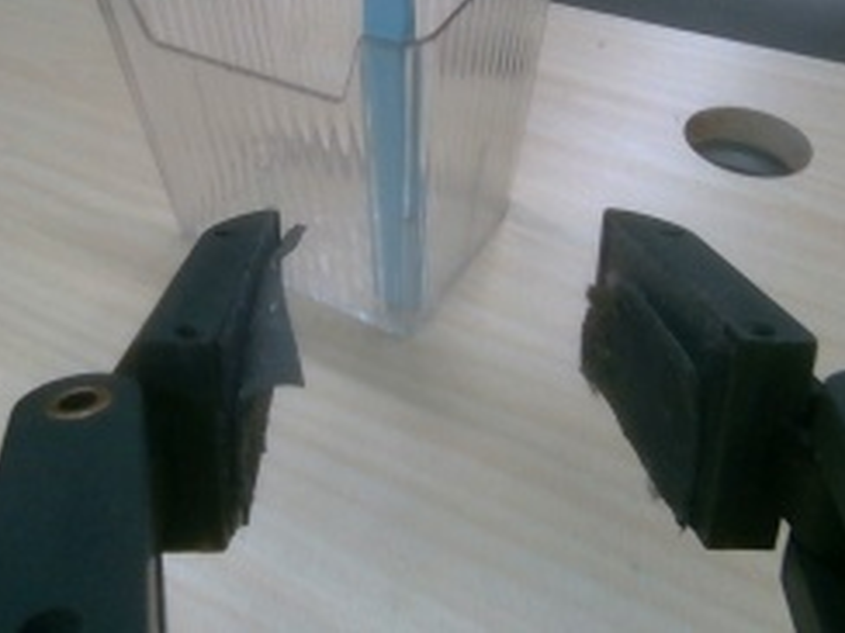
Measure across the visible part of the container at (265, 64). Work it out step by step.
Real span ≈ 12.4 cm
Edges: (111, 36), (524, 111)
Apparent span = sqrt((524 - 111)^2 + (111 - 36)^2) = 420 px
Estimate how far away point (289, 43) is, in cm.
28.6
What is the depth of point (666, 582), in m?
0.17
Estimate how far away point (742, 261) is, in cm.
25.0
